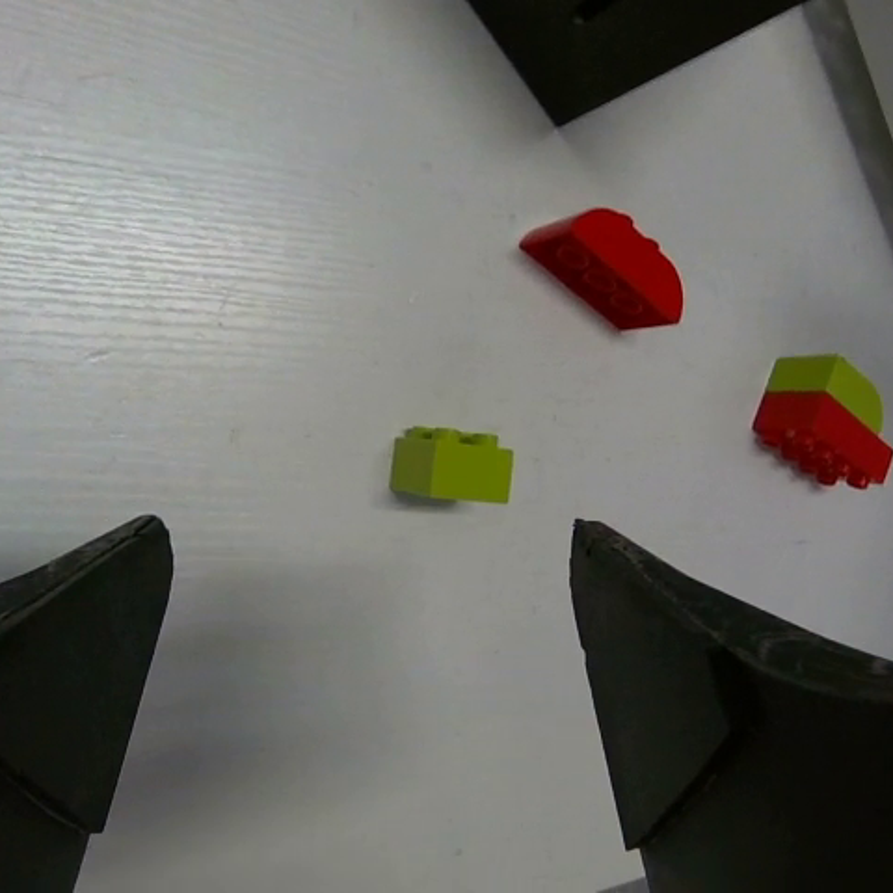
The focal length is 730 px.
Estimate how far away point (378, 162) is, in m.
0.261
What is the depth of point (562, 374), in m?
0.303
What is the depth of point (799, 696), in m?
0.065
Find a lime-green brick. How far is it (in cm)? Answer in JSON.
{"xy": [441, 464], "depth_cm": 24.4}
